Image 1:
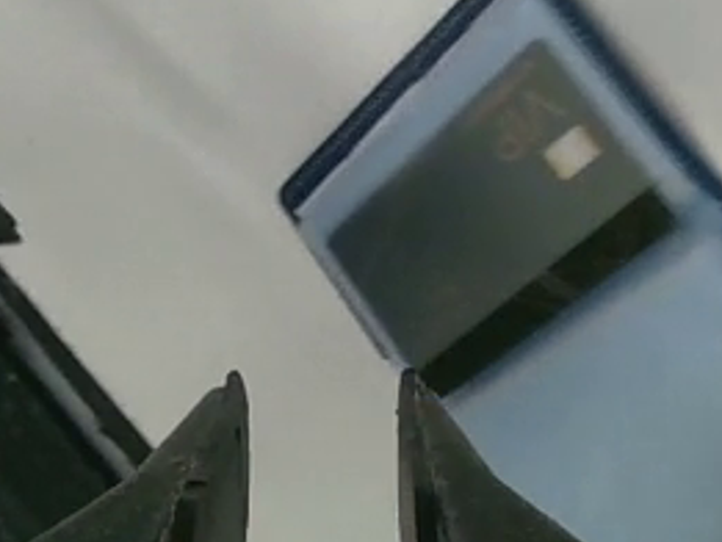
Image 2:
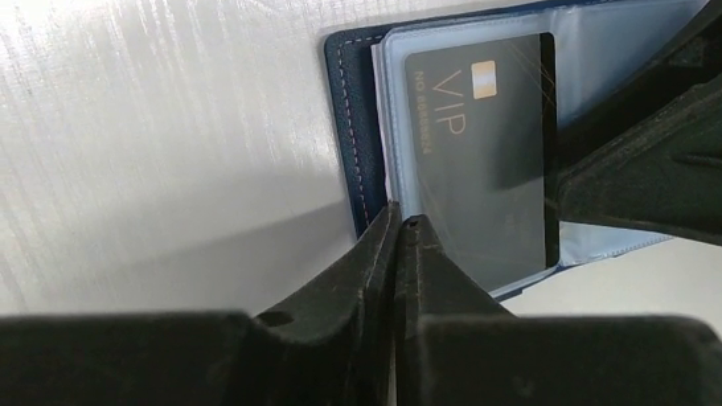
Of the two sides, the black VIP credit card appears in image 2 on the right.
